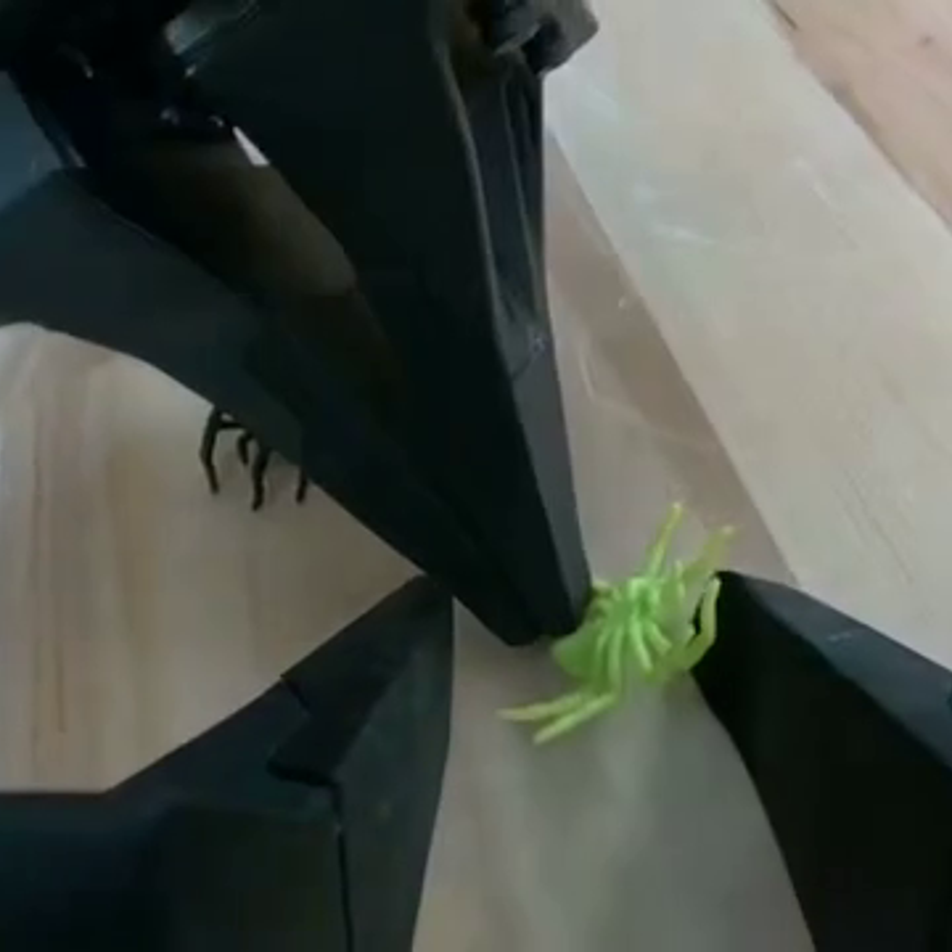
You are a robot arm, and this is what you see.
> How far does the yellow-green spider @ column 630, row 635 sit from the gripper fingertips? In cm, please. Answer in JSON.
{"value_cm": 1.0}
